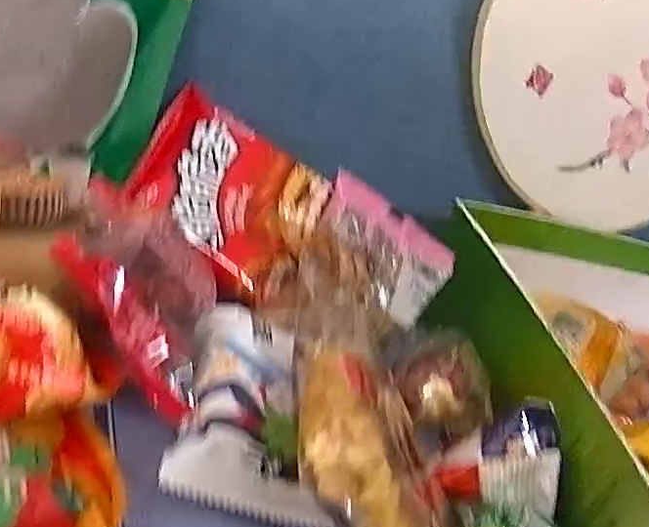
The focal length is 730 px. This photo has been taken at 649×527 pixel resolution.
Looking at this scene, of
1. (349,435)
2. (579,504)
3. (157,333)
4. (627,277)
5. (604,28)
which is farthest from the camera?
(627,277)

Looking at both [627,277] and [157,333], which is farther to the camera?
[627,277]

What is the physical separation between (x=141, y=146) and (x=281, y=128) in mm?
83

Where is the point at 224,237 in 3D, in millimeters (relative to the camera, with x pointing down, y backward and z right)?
(-12, -322, -44)

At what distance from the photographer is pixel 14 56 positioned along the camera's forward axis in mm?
255

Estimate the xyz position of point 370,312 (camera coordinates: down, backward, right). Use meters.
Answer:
(0.020, -0.304, 0.019)

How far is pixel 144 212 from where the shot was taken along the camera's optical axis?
0.29 m

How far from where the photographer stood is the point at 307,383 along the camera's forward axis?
0.23 metres

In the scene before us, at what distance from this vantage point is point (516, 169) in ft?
1.36

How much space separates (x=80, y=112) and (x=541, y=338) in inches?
8.58

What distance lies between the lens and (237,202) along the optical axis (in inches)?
13.08

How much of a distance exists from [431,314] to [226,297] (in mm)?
133

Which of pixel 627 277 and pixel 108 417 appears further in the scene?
pixel 627 277

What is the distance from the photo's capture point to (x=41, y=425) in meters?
0.23

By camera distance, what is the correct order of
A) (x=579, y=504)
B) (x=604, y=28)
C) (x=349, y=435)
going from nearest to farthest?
(x=349, y=435) < (x=579, y=504) < (x=604, y=28)

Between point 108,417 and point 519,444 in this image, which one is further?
point 519,444

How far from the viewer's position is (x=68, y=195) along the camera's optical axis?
0.29m

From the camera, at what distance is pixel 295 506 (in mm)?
245

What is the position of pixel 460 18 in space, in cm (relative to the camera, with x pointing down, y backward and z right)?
(-13.5, -38.1, 7.8)

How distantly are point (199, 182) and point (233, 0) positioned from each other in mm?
95

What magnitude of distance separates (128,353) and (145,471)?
44mm

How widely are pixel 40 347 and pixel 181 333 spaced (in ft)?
0.18

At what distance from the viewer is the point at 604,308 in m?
0.47
